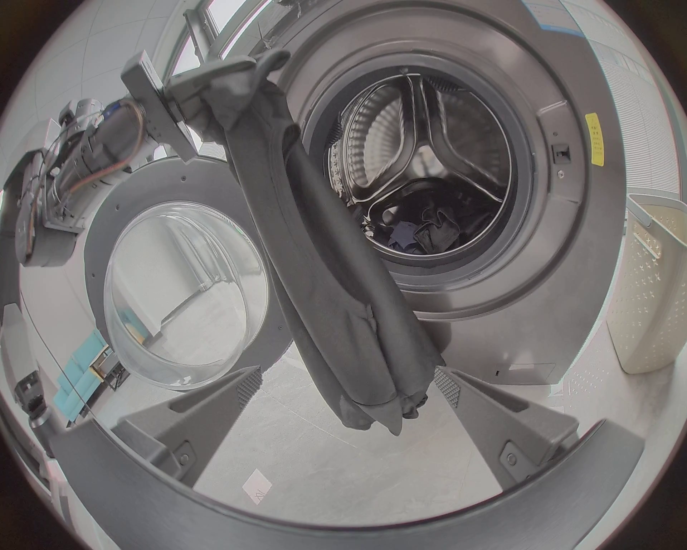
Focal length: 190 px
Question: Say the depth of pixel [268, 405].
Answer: 524 mm

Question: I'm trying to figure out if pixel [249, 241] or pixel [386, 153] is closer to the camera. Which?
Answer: pixel [249, 241]

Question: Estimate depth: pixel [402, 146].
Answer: 399 mm

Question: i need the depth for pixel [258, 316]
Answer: 309 mm

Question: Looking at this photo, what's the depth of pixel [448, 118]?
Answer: 315 mm

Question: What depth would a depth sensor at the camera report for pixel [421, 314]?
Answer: 313 mm

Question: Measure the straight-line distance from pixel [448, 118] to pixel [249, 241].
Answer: 501 mm

